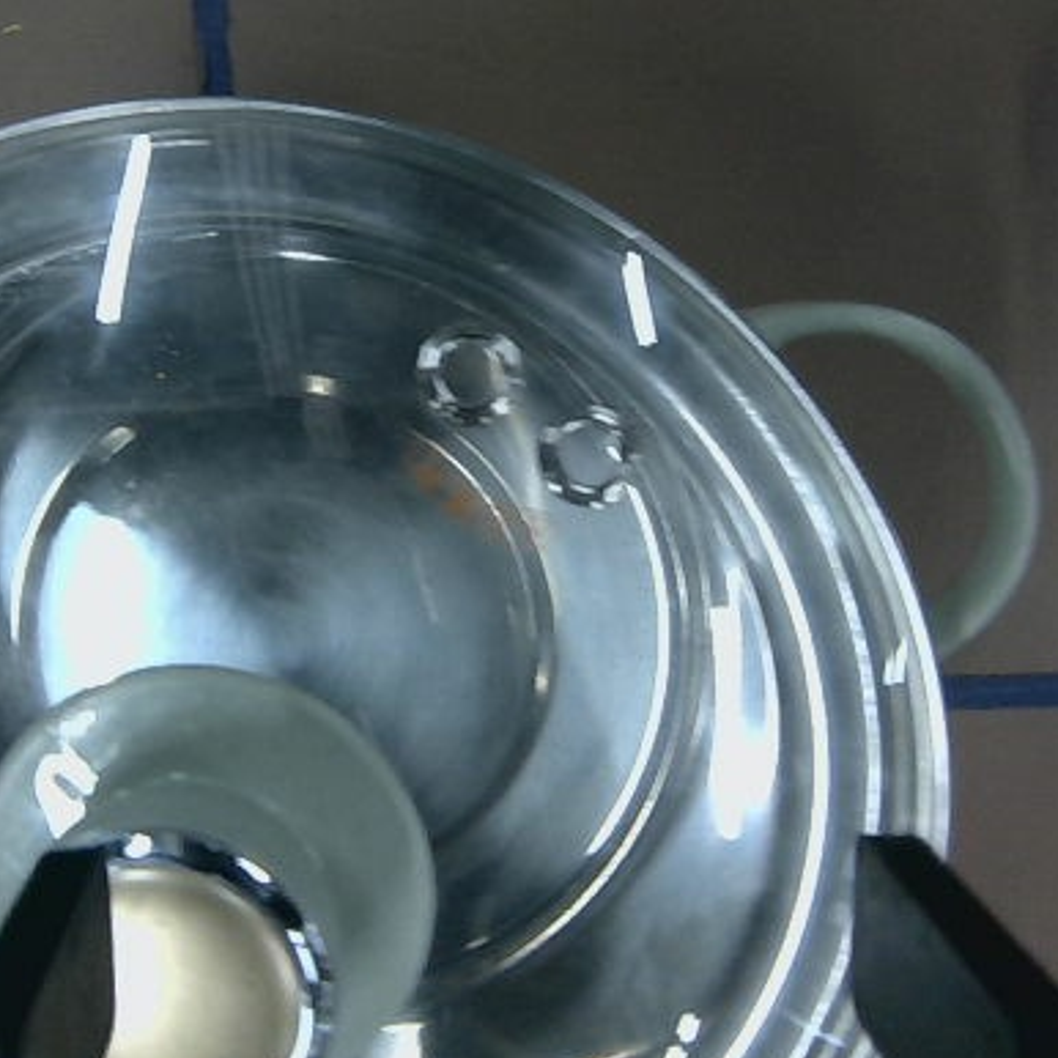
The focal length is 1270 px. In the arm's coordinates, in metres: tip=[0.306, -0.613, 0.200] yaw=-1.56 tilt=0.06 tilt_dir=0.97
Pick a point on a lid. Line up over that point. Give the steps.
Lid: at (308, 398)
Spot straight below the gripper: (458, 604)
Offset right in the image ≈ -0.033 m
Offset up in the image ≈ 0.051 m
Image right, in the arm's axes = (cos(yaw), sin(yaw)) = (cos(-1.56), sin(-1.56)) = (0.011, -1.000)
Image up, in the arm's axes = (-sin(yaw), cos(yaw)) = (1.000, 0.011)
Move = offset right × image right + offset up × image up = -0.033 × (0.011, -1.000) + 0.051 × (1.000, 0.011) = (0.051, 0.034) m
New position = tip + move = (0.306, -0.613) + (0.051, 0.034) = (0.357, -0.579) m
Distance to move = √(0.051² + 0.034²) = 0.061 m
Already lined up (within 0.02 m)? 0.061 ≥ 0.02, so no
